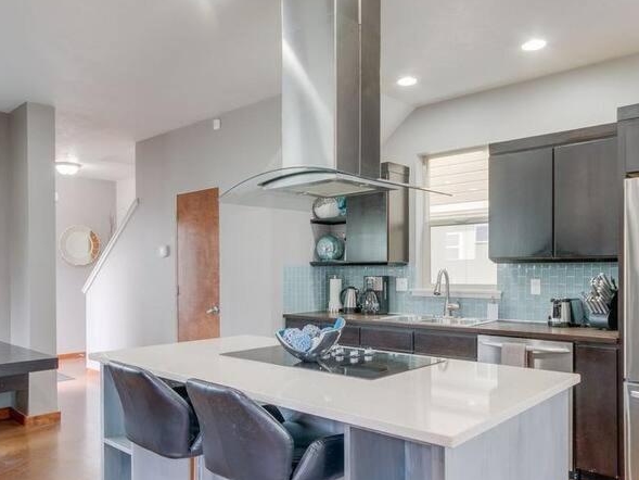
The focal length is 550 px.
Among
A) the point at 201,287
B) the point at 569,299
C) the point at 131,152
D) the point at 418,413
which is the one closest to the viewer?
the point at 418,413

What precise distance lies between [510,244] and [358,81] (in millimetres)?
2033

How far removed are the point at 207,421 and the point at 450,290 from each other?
3.13m

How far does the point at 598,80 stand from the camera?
153 inches

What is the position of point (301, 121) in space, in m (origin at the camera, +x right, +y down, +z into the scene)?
(-0.09, -0.54, 2.54)

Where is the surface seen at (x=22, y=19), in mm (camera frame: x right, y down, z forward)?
(-1695, -1252, 3184)

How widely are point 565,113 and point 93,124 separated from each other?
4.27 meters

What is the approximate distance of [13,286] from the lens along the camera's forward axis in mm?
4909

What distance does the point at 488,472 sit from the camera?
1.56 meters

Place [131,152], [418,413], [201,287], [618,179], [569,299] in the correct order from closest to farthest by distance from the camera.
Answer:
[418,413]
[618,179]
[569,299]
[201,287]
[131,152]

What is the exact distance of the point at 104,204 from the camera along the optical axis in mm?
8449

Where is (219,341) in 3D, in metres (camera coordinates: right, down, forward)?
(-0.57, 0.59, 3.10)

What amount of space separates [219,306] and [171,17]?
2628 millimetres

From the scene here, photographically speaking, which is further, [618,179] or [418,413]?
[618,179]

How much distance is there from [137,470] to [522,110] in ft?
12.0

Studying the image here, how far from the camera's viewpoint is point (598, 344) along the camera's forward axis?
3170 mm

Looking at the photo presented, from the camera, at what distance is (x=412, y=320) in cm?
411

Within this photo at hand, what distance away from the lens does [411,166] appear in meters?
4.87

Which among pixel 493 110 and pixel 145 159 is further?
pixel 145 159

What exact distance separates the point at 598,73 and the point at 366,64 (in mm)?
2219

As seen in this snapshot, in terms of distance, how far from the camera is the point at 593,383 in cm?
318

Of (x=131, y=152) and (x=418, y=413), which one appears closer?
(x=418, y=413)

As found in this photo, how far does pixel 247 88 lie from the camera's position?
443 cm
